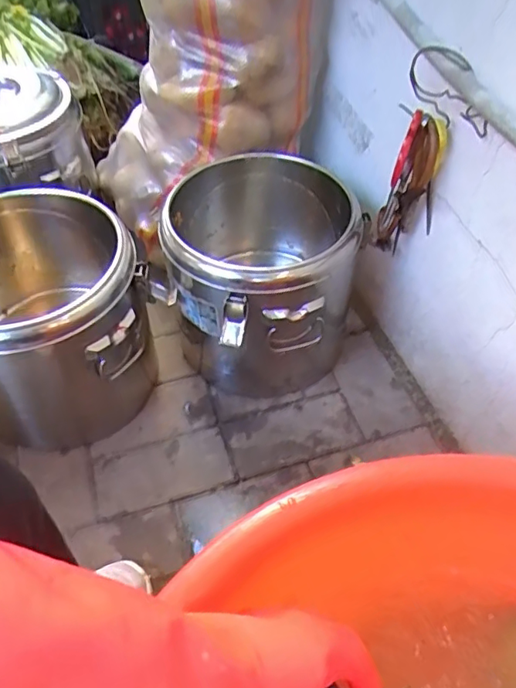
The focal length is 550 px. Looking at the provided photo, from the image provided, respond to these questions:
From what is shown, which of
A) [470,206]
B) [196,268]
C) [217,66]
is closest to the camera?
[470,206]

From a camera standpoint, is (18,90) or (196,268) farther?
(18,90)

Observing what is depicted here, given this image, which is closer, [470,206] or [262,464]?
[470,206]

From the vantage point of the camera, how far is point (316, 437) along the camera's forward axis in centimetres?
83.8

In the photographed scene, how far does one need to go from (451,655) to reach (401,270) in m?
0.540

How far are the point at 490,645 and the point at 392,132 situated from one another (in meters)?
0.737

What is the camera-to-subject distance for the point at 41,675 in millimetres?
238

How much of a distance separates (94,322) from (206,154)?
38.2cm

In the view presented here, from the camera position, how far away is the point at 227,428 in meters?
0.850

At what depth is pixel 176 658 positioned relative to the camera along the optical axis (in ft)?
0.965

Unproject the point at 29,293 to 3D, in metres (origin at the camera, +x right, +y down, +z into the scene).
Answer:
(-0.367, -0.081, 0.888)

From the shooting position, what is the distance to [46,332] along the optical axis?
640 mm

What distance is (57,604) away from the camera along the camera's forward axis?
0.262 meters

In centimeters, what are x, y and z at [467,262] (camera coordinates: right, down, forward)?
(26.8, -10.4, 70.5)

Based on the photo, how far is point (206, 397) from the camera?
0.875m

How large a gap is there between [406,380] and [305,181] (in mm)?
358

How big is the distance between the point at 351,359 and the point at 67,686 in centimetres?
73.2

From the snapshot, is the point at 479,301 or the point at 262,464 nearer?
the point at 479,301

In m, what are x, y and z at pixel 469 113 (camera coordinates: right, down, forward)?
(0.235, -0.256, 0.613)

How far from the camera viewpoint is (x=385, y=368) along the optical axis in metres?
0.919

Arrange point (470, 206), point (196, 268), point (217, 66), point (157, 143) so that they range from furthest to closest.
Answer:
point (157, 143)
point (217, 66)
point (196, 268)
point (470, 206)

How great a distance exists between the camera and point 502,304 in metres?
0.654

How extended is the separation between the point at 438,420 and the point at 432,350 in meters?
0.111
